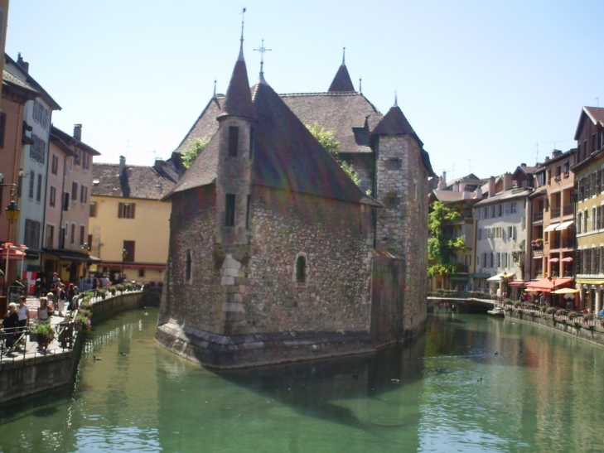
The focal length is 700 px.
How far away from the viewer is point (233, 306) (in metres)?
22.7

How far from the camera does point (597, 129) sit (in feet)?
140

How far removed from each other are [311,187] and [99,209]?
36.0 metres

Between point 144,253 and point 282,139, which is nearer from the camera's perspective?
point 282,139

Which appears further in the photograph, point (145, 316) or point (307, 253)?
point (145, 316)

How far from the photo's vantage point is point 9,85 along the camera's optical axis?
1183 inches

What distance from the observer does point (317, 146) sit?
91.8 feet

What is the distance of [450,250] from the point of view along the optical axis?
7312 cm

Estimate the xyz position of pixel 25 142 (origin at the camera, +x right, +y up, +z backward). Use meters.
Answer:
(-13.36, 4.04, -33.73)

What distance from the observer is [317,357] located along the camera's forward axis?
25.0 meters

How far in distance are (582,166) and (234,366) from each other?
3219 centimetres

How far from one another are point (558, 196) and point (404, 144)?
26783mm

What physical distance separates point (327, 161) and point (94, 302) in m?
14.5

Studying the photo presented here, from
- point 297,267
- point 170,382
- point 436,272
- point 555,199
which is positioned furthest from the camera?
point 436,272

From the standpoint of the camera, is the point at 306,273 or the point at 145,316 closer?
the point at 306,273

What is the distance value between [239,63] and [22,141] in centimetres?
1487

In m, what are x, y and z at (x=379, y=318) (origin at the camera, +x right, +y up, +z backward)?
(3.27, -3.86, -29.30)

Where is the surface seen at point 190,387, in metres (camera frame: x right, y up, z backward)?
(-3.11, -4.53, -19.56)

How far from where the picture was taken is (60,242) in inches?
1714

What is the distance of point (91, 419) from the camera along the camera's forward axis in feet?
52.3

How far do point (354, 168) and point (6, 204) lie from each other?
15.5m

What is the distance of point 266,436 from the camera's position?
49.8 ft

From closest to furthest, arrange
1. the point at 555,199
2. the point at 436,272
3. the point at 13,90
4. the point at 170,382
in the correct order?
the point at 170,382 < the point at 13,90 < the point at 555,199 < the point at 436,272
